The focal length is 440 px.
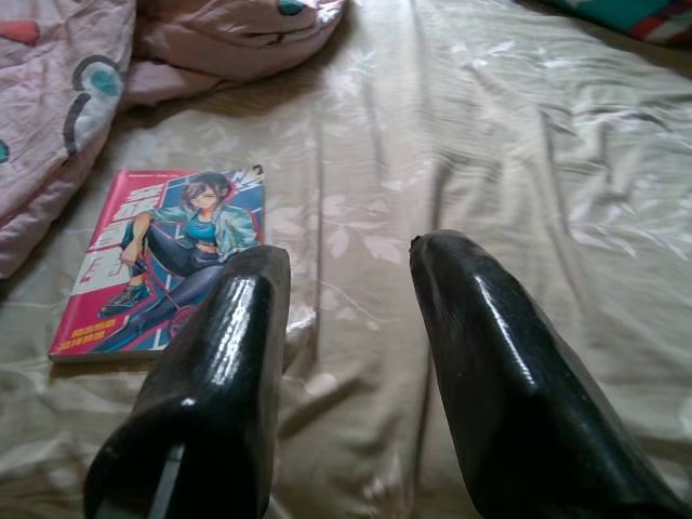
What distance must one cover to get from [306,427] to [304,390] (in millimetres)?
25

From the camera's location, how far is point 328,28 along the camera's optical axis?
2.136 ft

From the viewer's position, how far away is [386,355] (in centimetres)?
34.7

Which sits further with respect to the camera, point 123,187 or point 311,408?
point 123,187

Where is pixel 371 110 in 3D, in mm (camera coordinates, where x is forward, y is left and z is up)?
(581, -38, 194)

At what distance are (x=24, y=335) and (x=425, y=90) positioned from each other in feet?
1.824

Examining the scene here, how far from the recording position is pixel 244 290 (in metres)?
0.070

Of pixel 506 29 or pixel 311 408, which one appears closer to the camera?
pixel 311 408

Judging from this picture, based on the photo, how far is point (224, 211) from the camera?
426 millimetres

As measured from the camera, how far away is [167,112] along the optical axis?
0.546m

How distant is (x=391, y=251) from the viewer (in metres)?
0.422

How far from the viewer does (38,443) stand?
0.967 feet

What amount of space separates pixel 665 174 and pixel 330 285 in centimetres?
47.0

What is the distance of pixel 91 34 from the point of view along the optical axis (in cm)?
48.0

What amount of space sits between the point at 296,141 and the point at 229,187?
120mm

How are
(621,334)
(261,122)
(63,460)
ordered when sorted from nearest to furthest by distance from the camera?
1. (63,460)
2. (621,334)
3. (261,122)

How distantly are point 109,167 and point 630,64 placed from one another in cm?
84.2

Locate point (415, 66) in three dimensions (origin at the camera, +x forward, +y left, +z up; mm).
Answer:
(669, -113, 292)

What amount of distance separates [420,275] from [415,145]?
46.7cm

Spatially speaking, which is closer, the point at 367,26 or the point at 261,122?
the point at 261,122

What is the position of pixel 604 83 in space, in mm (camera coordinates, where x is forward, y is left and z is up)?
(698, -426, 279)

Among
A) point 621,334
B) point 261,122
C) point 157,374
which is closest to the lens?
point 157,374

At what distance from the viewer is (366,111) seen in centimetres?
57.8
